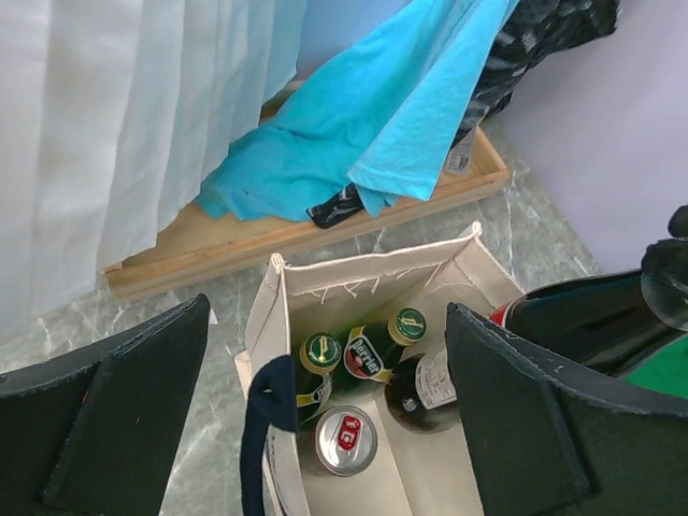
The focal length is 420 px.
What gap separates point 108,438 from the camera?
0.286 ft

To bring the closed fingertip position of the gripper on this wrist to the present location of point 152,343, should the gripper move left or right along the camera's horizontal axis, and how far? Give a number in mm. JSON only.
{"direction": "left", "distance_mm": 42}

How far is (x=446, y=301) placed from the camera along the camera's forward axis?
32.0cm

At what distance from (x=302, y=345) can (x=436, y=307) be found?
0.361 ft

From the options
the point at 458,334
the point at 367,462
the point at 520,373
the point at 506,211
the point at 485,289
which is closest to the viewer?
the point at 520,373

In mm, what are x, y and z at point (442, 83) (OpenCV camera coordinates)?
(70, -125, 294)

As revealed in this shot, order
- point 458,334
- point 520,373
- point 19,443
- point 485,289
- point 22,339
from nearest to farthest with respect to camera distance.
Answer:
point 19,443 → point 520,373 → point 458,334 → point 485,289 → point 22,339

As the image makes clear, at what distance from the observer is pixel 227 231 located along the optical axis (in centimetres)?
51.5

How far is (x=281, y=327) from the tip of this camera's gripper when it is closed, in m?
0.087

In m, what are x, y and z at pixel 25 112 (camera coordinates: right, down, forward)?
(-0.130, -0.061, 0.170)

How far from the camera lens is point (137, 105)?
0.766ft

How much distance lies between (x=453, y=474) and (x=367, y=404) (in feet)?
0.370

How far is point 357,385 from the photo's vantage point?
0.393 m

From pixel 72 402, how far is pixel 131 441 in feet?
0.088

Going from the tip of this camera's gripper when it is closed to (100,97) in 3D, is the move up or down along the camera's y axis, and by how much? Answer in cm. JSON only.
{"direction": "up", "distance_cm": 9.7}

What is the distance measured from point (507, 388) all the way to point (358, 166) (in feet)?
0.967

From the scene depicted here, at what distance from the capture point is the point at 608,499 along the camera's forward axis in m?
0.062

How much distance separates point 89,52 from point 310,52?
1.501ft

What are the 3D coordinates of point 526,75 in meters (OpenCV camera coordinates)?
(0.326, -0.328, 0.740)

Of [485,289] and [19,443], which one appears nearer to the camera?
[19,443]

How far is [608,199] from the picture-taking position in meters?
0.679

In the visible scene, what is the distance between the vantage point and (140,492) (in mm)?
101

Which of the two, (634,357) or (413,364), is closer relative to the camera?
(634,357)

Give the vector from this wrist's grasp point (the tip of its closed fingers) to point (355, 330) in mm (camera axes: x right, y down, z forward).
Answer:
(17, 45, 229)

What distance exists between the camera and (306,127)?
0.600 metres

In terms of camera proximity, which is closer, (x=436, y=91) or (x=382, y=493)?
(x=436, y=91)

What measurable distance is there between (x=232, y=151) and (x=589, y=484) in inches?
21.22
